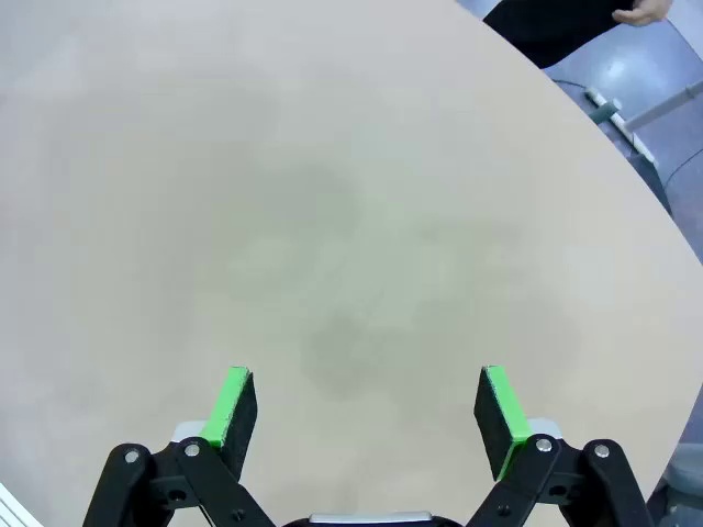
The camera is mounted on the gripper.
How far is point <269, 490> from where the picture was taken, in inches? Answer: Approx. 9.4 in.
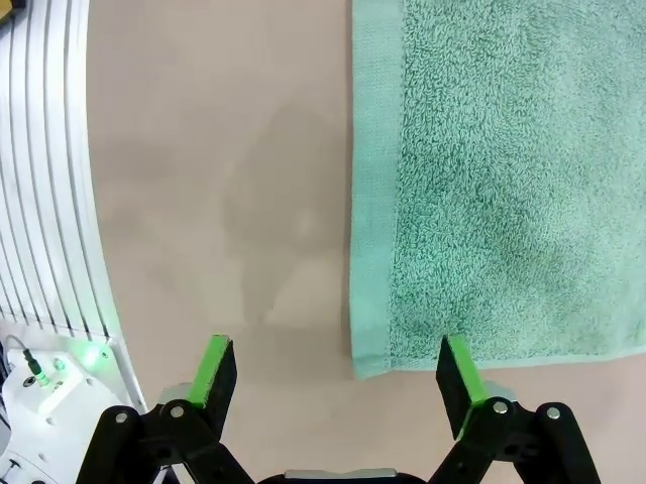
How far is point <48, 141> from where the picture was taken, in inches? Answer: Approx. 10.7 in.
